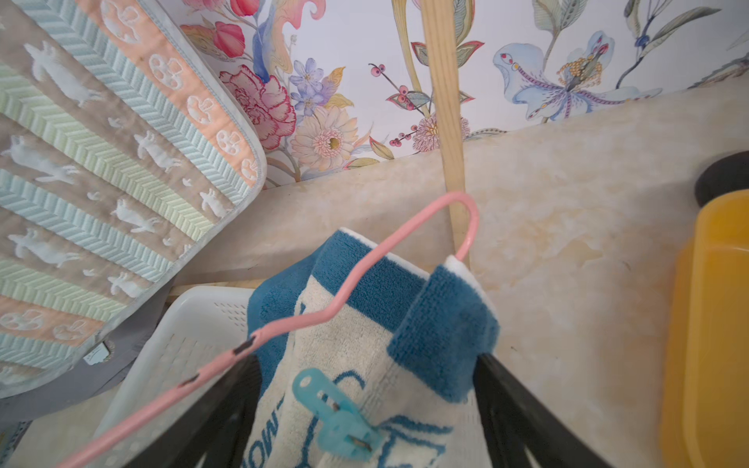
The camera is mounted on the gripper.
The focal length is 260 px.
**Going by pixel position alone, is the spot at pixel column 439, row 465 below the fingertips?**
Yes.

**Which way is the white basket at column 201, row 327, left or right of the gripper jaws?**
It's left for the white basket at column 201, row 327.

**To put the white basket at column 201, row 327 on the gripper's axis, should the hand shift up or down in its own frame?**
Shift down.

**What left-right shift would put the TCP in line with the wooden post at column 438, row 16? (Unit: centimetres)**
It's 3.0 cm to the right.

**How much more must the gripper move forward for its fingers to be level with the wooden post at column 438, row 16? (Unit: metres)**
Close to 0.077 m.

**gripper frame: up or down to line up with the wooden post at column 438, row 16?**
Move the gripper up.

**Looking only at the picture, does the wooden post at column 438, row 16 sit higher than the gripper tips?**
Yes.

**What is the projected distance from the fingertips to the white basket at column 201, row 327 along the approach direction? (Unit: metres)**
Something like 0.164 m.

